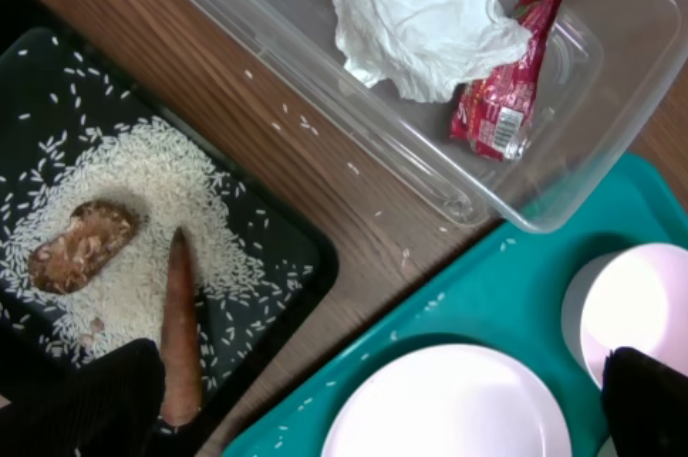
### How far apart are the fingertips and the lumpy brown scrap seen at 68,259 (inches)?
10.5 in

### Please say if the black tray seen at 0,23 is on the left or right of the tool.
left

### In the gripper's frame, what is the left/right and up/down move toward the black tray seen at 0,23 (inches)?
left 9.5 in / up 1.9 in

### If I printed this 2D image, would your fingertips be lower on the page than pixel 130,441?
no

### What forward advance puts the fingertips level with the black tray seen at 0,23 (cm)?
23.7 cm

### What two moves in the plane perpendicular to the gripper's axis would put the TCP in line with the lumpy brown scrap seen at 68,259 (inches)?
left 7.6 in / down 3.2 in

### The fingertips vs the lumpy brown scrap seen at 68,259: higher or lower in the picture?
lower

